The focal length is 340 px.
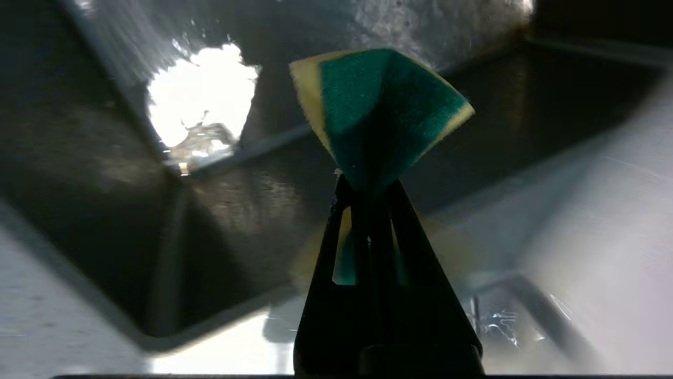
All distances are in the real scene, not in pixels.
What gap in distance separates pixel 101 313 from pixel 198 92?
23.4 centimetres

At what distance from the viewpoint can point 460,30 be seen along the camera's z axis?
413 mm

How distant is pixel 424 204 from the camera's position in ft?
0.824

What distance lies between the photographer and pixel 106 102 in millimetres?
314

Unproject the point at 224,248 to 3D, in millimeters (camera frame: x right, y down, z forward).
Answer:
(-90, 42, 281)

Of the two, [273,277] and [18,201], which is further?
[273,277]

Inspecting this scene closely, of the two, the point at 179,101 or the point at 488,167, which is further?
the point at 179,101

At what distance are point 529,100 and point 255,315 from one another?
1.000 ft

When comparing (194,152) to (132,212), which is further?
(194,152)

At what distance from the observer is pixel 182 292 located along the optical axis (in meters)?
0.252

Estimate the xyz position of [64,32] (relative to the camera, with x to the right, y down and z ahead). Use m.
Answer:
(-0.233, -0.144, 0.295)

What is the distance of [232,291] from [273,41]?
25.7cm

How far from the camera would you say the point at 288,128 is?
39.6 cm

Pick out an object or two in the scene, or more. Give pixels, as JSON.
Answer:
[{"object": "sponge", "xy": [375, 110]}]

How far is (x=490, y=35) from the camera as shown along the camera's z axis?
423mm

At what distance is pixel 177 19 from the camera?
32.5cm

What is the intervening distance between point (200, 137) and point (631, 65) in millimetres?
424

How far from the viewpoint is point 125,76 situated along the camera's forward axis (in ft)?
1.078
